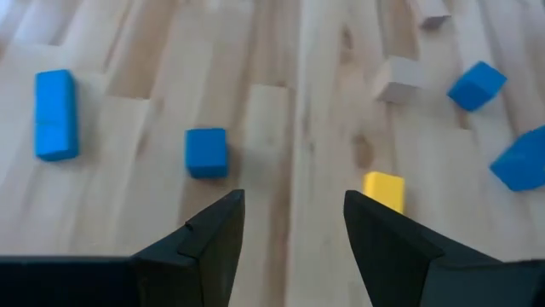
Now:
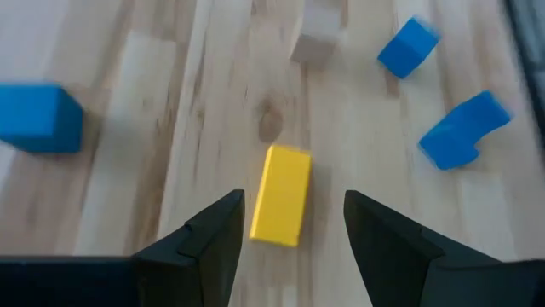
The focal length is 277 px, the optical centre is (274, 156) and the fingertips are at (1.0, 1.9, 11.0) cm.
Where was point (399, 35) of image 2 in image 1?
[468, 76]
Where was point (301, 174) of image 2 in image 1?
[397, 194]
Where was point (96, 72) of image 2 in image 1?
[232, 116]
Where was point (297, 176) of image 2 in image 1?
[394, 196]
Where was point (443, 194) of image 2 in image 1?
[515, 212]
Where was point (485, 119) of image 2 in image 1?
out of view
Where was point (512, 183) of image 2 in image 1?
out of view
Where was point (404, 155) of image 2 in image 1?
[478, 178]
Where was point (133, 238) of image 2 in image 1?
[271, 245]
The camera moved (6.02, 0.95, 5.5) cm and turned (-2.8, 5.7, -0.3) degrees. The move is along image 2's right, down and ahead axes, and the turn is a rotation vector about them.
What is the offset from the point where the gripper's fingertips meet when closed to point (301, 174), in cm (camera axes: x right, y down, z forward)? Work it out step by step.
Match in image 1: (397, 194)
Lens distortion: small
Without the rotation = (397, 194) rotated by (2.8, -5.7, 0.3) degrees = (365, 180)
Shift in x = 365 - 301 = 64 px
Pixels from centre = 365 - 274 = 91 px
Depth = (focal length * move right - pixels from centre * move ahead) / shift = (277 * 6.02 - 91 * 5.5) / 64 = (1667.54 - 500.5) / 64 = 1167.04 / 64 = 18.2 cm
Right of the camera = (x - centre x) * depth / focal length = (301 - 274) * 18.2 / 277 = 1.8 cm
Down from the camera = (y - centre y) * depth / focal length = (174 - 156) * 18.2 / 277 = 1.2 cm
Offset = (right, down, depth) - fingertips = (1.8, 1.2, 18.2) - (1.0, 1.9, 11.0) = (0.8, -0.7, 7.2) cm
If I closed now, would that point be between the fingertips? no
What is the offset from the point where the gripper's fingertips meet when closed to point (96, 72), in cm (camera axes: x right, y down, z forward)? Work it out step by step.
Match in image 1: (232, 116)
Lens distortion: small
Without the rotation = (232, 116) rotated by (2.8, -5.7, 0.3) degrees = (203, 101)
Shift in x = 203 - 96 = 107 px
Pixels from centre = 203 - 274 = -71 px
Depth = (focal length * move right - pixels from centre * move ahead) / shift = (277 * 6.02 - (-71) * 5.5) / 107 = (1667.54 - (-390.5)) / 107 = 2058.04 / 107 = 19.2 cm
Right of the camera ~ -12.5 cm
Down from the camera ~ -5.9 cm
Offset = (right, down, depth) - fingertips = (-12.5, -5.9, 19.2) - (1.0, 1.9, 11.0) = (-13.5, -7.8, 8.2) cm
If I closed now, would that point be between the fingertips? no
